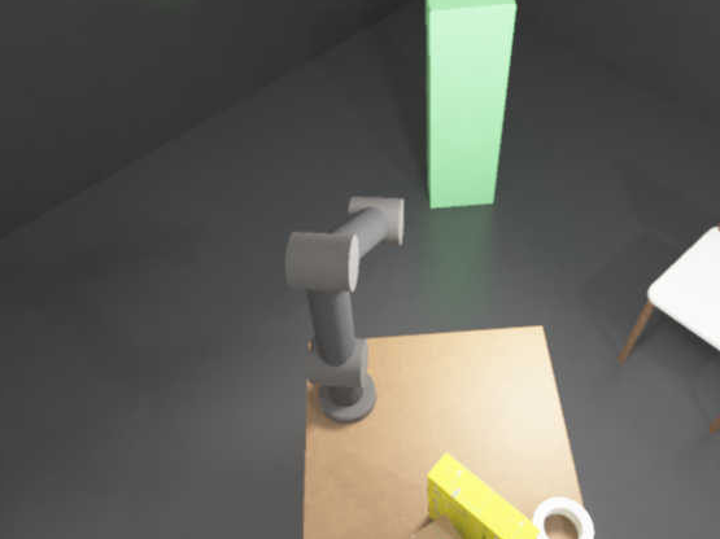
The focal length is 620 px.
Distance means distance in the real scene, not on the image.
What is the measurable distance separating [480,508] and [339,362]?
1.261 feet

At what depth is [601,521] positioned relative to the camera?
2025 millimetres

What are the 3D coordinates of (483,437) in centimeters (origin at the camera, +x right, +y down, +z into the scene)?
(27.0, 36.8, 134.7)

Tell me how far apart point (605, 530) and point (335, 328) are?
4.640ft

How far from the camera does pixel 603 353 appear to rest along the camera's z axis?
2.38 meters

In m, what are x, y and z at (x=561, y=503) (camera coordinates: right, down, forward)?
(0.395, 0.460, 1.205)

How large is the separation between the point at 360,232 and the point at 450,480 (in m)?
0.47

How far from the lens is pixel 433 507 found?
117.9 centimetres

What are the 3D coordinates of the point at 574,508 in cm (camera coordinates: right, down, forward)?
(41.8, 46.8, 119.7)

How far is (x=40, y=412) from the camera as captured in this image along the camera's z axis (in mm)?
2466

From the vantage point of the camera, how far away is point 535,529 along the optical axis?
0.99 meters

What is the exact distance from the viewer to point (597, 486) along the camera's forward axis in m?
2.09

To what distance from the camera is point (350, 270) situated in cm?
105.5

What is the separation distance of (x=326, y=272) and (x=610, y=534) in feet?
5.10

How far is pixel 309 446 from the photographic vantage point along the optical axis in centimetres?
137.5

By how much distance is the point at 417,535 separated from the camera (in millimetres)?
1100
